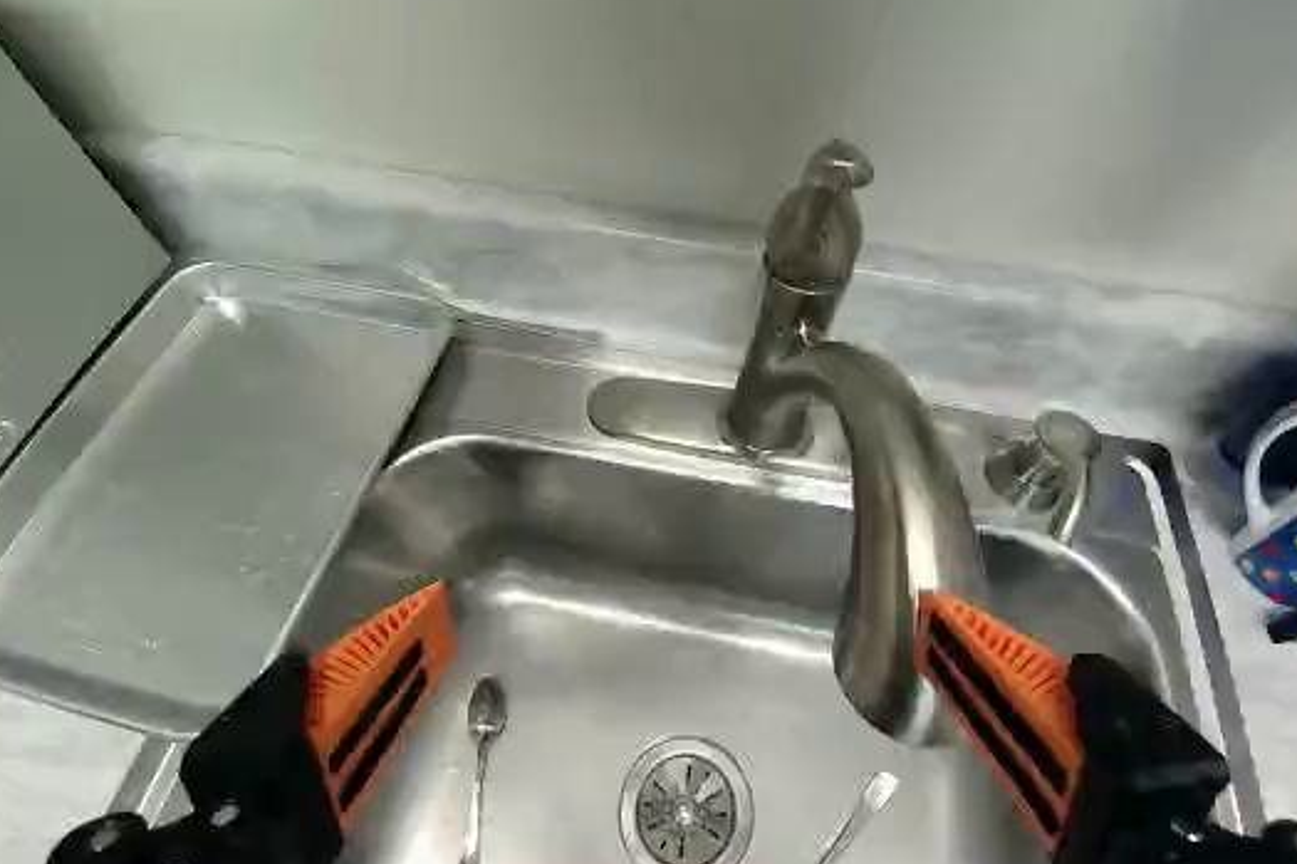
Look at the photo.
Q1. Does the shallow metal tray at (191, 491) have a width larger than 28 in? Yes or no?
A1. no

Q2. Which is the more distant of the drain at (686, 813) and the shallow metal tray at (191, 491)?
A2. drain

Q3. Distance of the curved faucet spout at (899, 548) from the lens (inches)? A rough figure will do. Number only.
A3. 7

